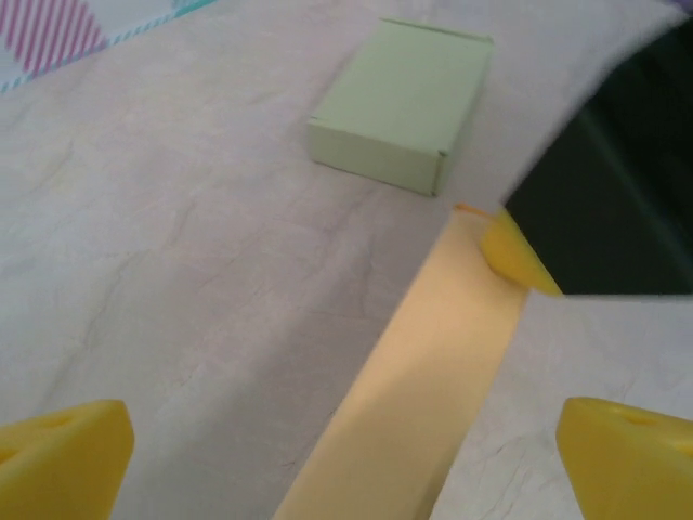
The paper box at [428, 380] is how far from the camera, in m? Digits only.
0.143
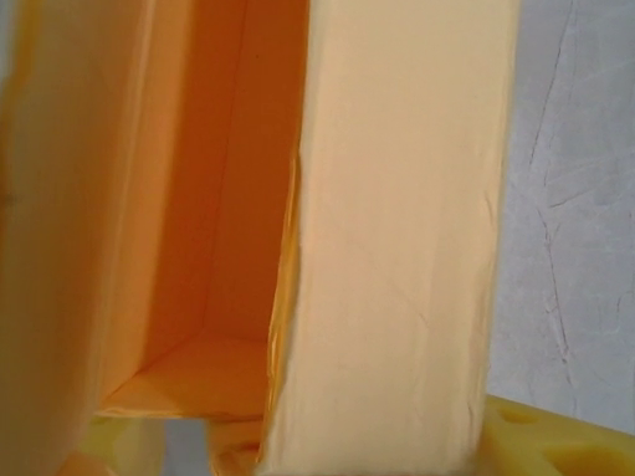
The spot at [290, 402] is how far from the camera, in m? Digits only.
0.062
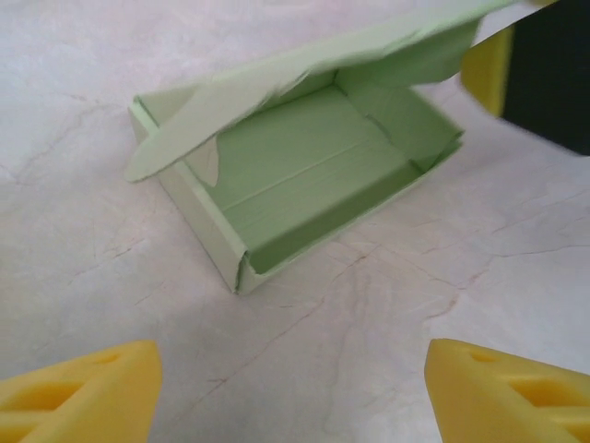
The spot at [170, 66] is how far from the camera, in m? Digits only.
0.254
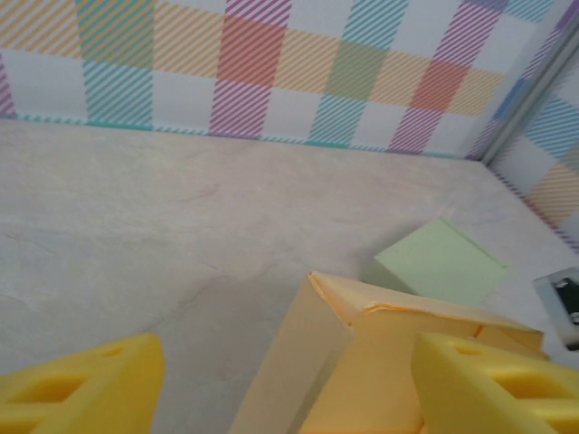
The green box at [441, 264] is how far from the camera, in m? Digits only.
0.398
